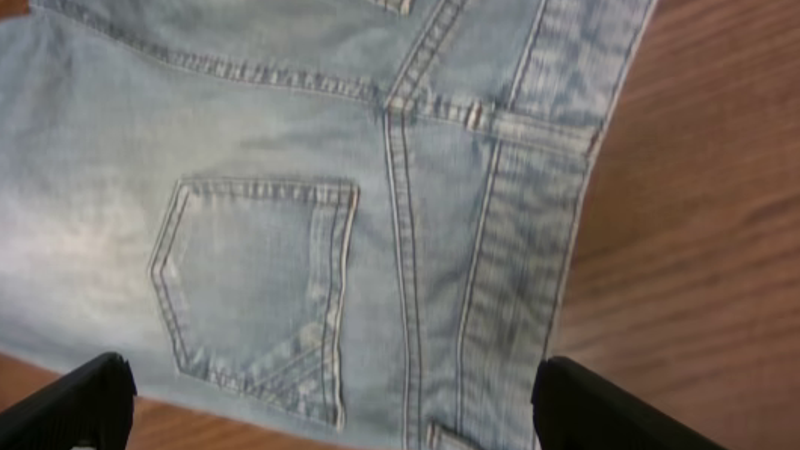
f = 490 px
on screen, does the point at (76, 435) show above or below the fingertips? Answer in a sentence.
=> The point at (76, 435) appears below the fingertips in the image.
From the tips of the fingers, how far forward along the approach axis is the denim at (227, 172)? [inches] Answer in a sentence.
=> In the pointing direction, the distance still to close between the jaws and the denim at (227, 172) is 7.4 inches.
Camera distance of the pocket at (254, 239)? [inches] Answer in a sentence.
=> Looking through the camera, the pocket at (254, 239) is about 11.0 inches away.
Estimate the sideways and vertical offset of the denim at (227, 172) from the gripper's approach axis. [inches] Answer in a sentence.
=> The alignment correction needed for the denim at (227, 172) in gripper coordinates is 2.4 inches to the left and 1.2 inches down.
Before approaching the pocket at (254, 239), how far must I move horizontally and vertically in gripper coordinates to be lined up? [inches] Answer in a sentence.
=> The alignment correction needed for the pocket at (254, 239) in the gripper's own frame is 1.8 inches to the left and 2.5 inches down.
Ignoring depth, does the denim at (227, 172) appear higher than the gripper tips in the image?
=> Yes.
